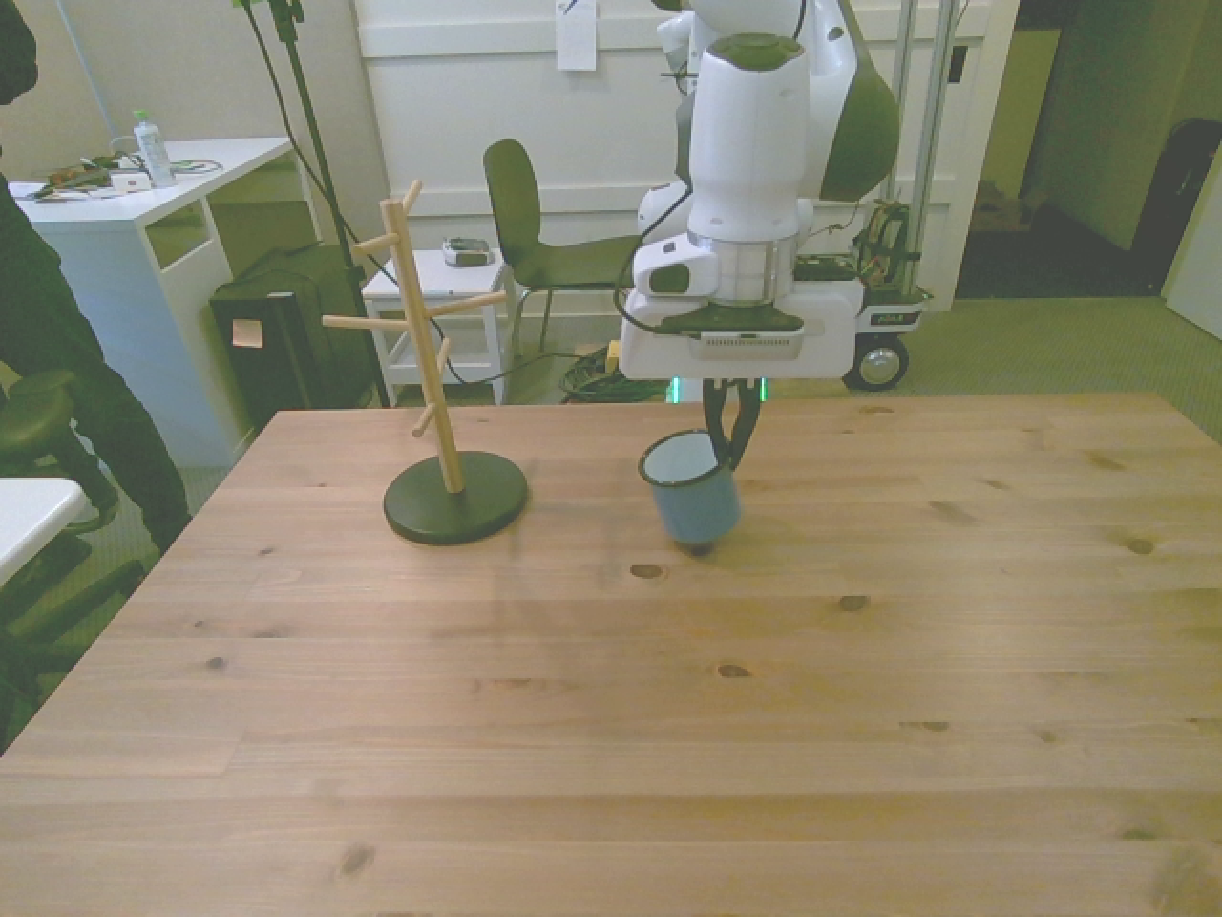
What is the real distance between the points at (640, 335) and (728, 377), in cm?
8.6
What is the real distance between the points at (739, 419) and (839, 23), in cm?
35.1
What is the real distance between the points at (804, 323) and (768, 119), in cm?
16.9
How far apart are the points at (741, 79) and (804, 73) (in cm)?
4.6
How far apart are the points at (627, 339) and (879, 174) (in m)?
0.242
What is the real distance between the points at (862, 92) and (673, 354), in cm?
25.0
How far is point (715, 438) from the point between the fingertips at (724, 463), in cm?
3.8
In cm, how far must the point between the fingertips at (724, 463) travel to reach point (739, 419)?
5.6
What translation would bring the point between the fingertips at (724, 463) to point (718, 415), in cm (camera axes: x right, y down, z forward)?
-1.1, -4.3, -4.0
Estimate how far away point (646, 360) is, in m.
0.627
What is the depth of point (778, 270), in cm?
56.2
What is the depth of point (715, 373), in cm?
63.2
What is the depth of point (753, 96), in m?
0.496
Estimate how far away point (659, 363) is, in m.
0.628
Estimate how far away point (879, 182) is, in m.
0.606
